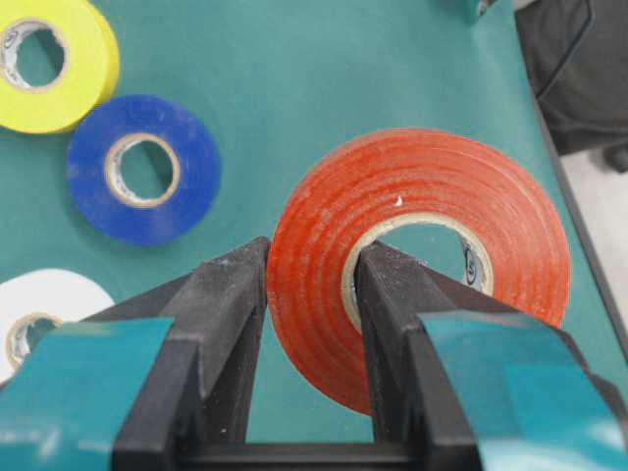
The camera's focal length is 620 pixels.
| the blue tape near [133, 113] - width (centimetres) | 7.6 |
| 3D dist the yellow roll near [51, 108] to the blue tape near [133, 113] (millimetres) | 41 |
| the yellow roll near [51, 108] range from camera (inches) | 12.2 |
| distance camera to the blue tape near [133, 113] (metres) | 0.311 |
